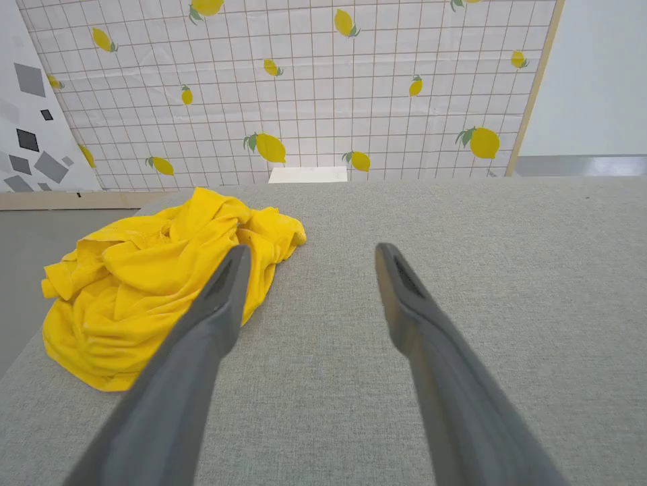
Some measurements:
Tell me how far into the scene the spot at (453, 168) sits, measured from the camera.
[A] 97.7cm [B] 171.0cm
A
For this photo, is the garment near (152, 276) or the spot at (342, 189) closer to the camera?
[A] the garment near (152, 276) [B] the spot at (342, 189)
A
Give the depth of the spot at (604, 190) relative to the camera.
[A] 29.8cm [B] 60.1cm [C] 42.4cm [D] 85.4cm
C
